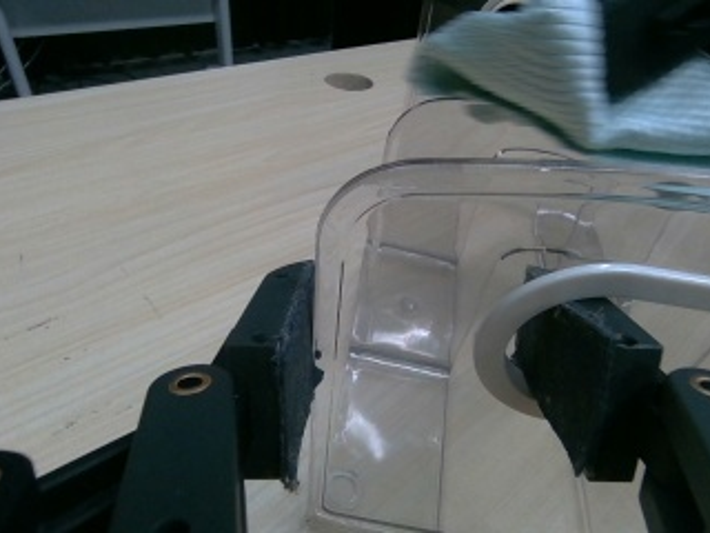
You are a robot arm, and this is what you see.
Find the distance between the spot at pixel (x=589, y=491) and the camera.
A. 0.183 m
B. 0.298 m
A

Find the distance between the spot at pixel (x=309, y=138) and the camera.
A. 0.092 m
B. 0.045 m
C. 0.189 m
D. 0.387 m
D

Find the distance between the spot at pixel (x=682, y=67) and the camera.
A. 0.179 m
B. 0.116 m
B

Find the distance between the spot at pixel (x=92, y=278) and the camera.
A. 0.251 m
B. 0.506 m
A

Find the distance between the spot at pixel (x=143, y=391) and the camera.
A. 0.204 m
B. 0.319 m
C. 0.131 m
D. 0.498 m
A

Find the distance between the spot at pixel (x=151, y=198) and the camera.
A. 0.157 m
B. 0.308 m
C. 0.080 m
B

